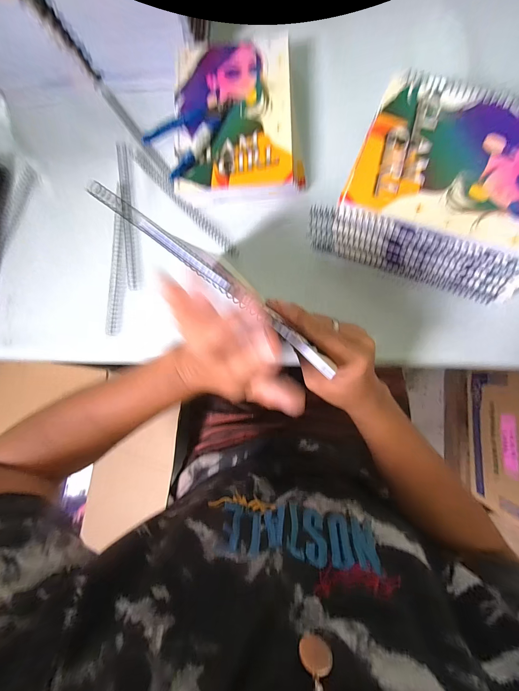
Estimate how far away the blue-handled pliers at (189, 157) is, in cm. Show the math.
Edge pixels: (227, 109), (172, 180)
Physical span across the line of sight ≈ 11.1 cm
Span in pixels = √((227 − 172)² + (180 − 109)²) = 90 px
Focal length ≈ 280 px
Depth = focal length × physical span ÷ span in pixels = 280 × 11.1 ÷ 90 = 34.5 cm
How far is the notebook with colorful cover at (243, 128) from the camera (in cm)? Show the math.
Edge pixels: (241, 41), (241, 197)
Physical span across the line of sight ≈ 20.1 cm
Span in pixels = 197 − 41 = 156 px
Depth = focal length × physical span ÷ span in pixels = 280 × 20.1 ÷ 156 = 36.1 cm
